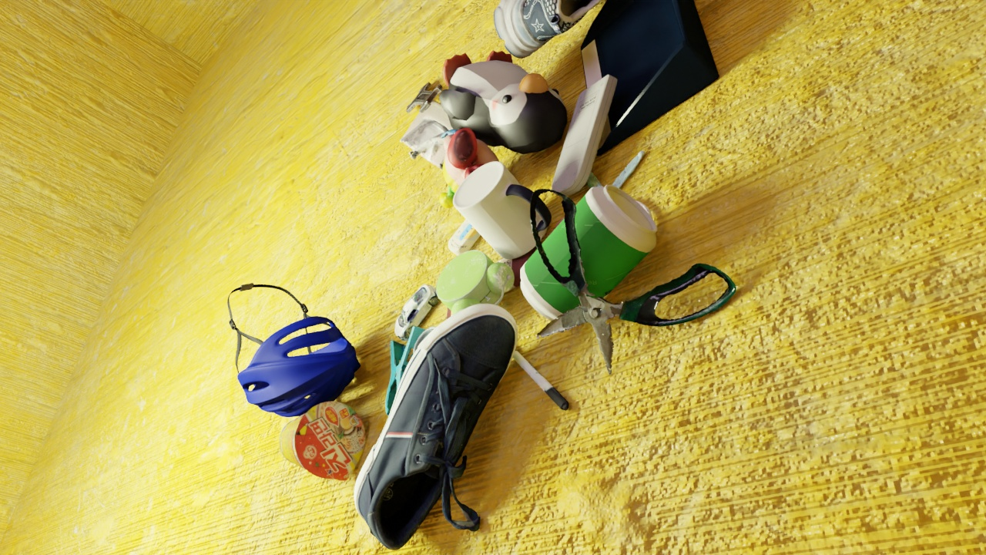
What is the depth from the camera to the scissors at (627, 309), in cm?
68.1
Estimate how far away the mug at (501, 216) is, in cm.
86.9
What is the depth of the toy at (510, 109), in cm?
97.6
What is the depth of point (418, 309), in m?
0.991
